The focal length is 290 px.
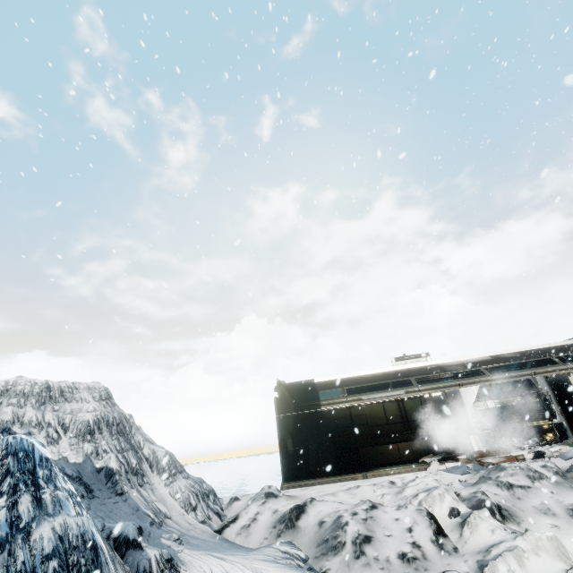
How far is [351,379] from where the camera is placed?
1689 cm

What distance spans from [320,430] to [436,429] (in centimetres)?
536

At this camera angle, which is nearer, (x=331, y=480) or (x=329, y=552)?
(x=329, y=552)

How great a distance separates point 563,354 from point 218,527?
17872 mm

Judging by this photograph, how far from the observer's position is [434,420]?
528 inches

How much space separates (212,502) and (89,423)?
494 cm

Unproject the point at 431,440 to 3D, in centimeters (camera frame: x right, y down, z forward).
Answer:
(651, 692, 1291)

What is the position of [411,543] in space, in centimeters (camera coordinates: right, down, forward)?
(293, 603, 671)

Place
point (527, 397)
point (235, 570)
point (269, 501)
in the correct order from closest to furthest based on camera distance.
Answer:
1. point (235, 570)
2. point (269, 501)
3. point (527, 397)

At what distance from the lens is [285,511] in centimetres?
893

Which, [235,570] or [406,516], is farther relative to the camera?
[406,516]

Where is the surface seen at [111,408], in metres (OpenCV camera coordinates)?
(-6.01, 4.20, 9.84)

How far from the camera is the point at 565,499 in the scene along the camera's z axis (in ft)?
26.0

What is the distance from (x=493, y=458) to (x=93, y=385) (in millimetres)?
15389

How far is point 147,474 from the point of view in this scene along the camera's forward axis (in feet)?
29.0

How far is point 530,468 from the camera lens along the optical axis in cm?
898

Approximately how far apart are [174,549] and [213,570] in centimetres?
105

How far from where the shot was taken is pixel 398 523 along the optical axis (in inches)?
293

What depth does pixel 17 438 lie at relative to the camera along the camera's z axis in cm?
540

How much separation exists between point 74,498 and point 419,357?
19.7 meters

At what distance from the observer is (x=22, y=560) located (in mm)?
3871

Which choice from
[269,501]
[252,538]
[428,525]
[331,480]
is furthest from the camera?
[331,480]

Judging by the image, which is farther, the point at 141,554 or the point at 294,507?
the point at 294,507
